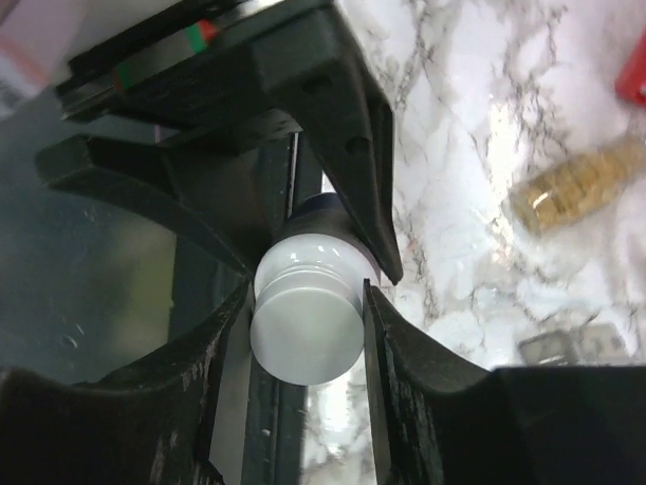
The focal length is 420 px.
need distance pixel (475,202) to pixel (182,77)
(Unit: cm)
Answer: 32.5 cm.
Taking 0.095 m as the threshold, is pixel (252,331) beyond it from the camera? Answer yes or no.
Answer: Yes.
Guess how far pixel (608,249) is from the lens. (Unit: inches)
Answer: 13.7 in.
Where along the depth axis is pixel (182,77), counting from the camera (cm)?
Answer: 10.7 cm.
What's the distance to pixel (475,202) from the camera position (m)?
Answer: 0.380 m.
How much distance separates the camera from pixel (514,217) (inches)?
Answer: 14.6 in.
